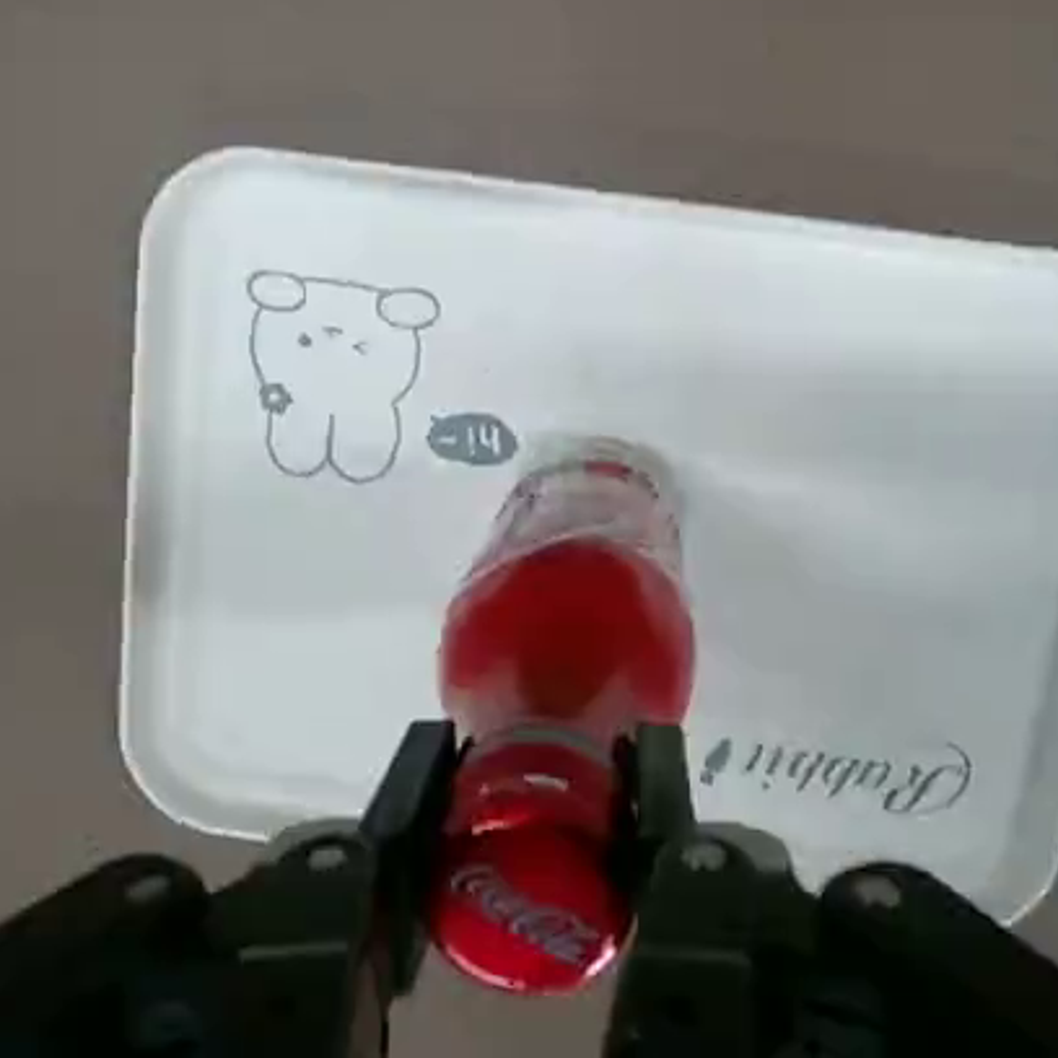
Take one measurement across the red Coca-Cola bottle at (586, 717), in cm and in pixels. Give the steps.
Physical span: about 4.0 cm
Opposite edges: (449, 712), (677, 721)
Span in the image = sqrt((677 - 449)^2 + (721 - 712)^2) = 228 px
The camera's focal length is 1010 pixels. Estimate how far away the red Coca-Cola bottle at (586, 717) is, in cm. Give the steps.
Distance = focal length * physical span / span in the image = 1010 * 4.0 / 228 = 17.7 cm
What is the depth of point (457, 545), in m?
0.321
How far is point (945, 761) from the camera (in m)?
0.324
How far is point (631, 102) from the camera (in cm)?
29.6
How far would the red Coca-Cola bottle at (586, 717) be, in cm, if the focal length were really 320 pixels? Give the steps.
Distance = focal length * physical span / span in the image = 320 * 4.0 / 228 = 5.6 cm
